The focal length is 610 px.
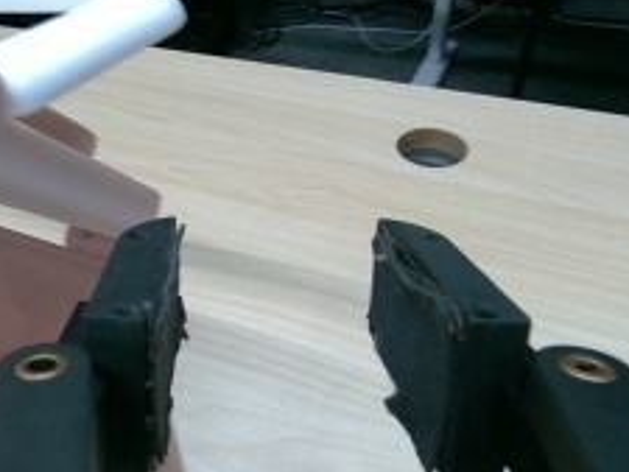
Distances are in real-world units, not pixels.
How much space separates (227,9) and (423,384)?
6.171 feet

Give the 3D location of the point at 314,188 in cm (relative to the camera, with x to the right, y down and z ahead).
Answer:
(-0.1, -3.2, 41.9)

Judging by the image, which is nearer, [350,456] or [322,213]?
[350,456]

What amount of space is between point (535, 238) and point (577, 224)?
1.20 inches

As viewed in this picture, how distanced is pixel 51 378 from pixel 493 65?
1855 mm

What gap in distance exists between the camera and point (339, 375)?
310 mm

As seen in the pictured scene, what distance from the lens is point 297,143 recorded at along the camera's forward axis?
458 millimetres

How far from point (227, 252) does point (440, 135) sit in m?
0.197

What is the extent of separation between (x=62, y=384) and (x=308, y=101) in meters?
0.459

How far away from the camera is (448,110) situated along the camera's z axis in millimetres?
491

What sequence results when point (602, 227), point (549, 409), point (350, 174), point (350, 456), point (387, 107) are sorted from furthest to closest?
point (387, 107) → point (350, 174) → point (602, 227) → point (350, 456) → point (549, 409)

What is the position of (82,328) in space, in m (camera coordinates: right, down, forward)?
(-0.028, 0.011, 0.069)

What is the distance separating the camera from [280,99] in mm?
505

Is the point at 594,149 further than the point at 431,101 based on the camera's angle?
No

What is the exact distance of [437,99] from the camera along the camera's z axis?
503mm

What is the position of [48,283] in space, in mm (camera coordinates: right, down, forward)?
(-97, 17, 211)

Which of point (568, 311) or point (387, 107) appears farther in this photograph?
point (387, 107)

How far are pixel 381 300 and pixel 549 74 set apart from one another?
179.5cm

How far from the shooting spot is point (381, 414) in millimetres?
294

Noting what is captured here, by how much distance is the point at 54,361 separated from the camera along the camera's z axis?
66mm

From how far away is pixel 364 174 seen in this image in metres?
0.431

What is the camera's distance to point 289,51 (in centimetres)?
187.6

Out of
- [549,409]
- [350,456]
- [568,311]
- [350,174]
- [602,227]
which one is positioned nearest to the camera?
[549,409]
